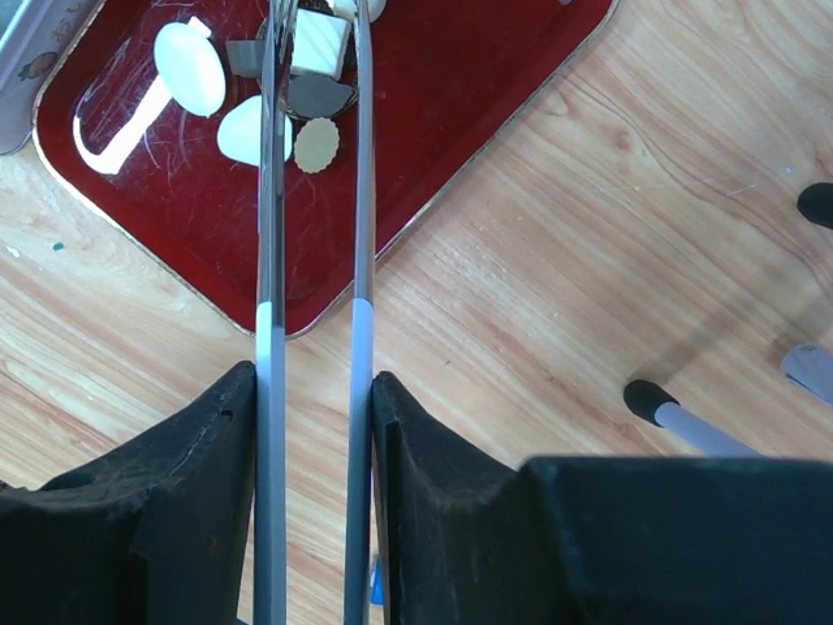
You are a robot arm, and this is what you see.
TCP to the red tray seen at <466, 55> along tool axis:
17 centimeters
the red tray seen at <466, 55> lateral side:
Right
